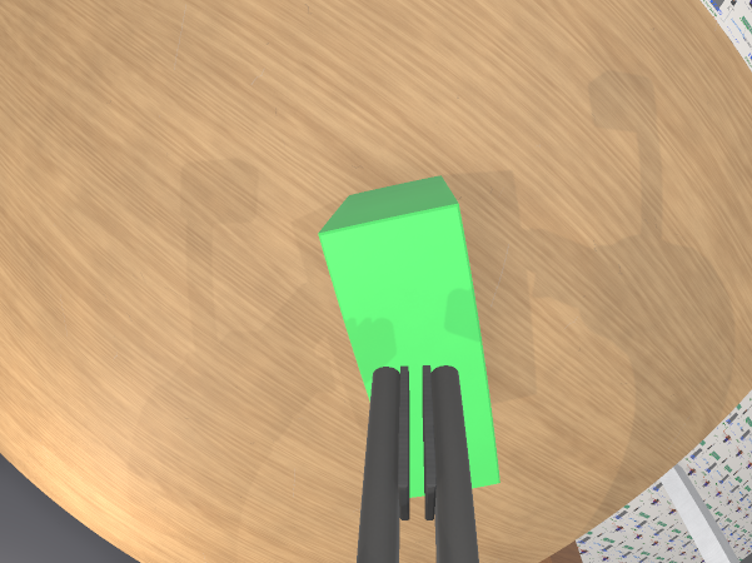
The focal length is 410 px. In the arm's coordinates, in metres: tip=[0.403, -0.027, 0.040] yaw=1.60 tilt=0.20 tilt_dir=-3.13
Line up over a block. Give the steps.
Block: at (413, 304)
Going straight down, the gripper lands at: (414, 312)
Error right in the image: about 0.000 m
Error up in the image: about 0.004 m
Image right, in the arm's axes = (cos(yaw), sin(yaw)) = (cos(1.60), sin(1.60)) = (-0.029, 1.000)
Image up, in the arm's axes = (-sin(yaw), cos(yaw)) = (-1.000, -0.029)
Move = error right * image right + error up * image up = 0.000 * (-0.029, 1.000) + 0.004 * (-1.000, -0.029) = (-0.004, 0.000) m
Goal = tip + move = (0.403, -0.027) + (-0.004, 0.000) = (0.399, -0.027) m
Length of the move = sqrt((-0.004)^2 + 0.000^2) = 0.004 m
Already lined up (within 0.02 m)? 0.004 < 0.02, so yes
